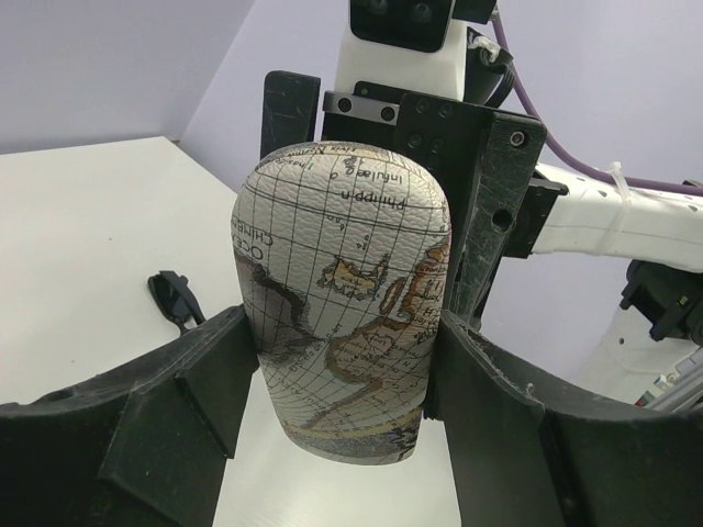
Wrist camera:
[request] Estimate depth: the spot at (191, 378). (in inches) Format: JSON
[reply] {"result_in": 3.6}
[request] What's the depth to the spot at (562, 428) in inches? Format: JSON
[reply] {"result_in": 2.1}
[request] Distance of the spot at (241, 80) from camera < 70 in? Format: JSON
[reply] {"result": true}
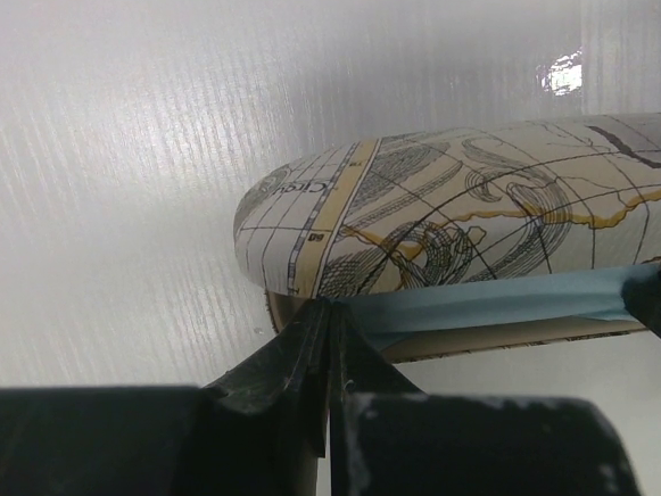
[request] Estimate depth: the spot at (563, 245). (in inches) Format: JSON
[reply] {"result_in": 3.3}
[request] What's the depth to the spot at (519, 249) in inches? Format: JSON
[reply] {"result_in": 3.3}
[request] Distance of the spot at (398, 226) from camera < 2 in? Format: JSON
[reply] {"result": false}
